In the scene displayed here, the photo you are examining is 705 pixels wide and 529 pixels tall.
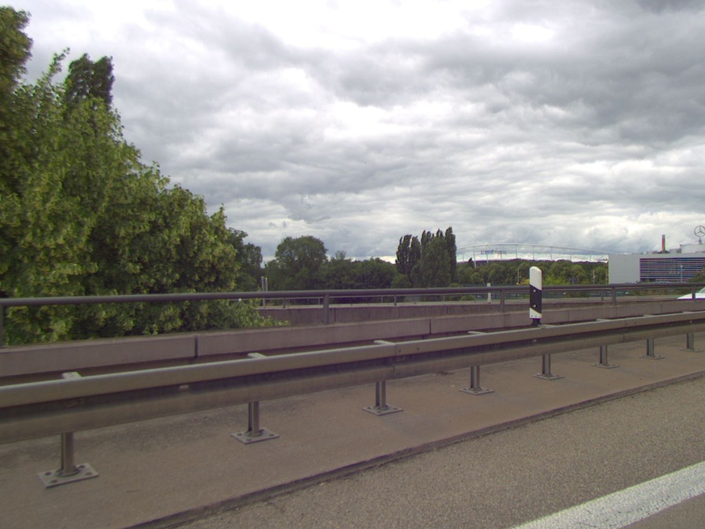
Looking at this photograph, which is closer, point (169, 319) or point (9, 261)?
point (9, 261)

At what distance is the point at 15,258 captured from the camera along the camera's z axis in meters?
6.87

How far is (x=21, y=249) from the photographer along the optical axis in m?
6.82

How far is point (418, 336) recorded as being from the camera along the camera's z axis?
6979mm

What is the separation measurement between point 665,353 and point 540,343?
349cm

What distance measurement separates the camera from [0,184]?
7.44 meters

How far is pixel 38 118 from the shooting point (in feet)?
28.9

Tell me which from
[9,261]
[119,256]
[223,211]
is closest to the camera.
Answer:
[9,261]

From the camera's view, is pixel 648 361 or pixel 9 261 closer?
pixel 9 261

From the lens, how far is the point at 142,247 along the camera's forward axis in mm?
8123

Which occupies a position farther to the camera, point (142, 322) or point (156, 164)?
point (156, 164)

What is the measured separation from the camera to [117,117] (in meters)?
9.02

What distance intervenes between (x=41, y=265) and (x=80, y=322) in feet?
2.74

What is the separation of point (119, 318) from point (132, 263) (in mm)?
823

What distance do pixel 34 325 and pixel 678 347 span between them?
30.5 ft

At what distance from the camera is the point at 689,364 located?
773cm

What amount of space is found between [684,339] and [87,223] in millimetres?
10023

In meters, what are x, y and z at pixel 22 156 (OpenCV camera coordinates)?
(-4.69, -1.47, 8.12)

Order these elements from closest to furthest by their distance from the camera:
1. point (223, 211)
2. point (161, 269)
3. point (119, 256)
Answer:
point (119, 256) → point (161, 269) → point (223, 211)

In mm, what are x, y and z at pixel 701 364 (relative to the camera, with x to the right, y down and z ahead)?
(4760, 1309, 7757)

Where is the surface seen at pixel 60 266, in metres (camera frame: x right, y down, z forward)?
(-3.26, 0.02, 6.39)

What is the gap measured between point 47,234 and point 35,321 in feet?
3.13

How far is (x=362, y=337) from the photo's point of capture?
6.27 meters
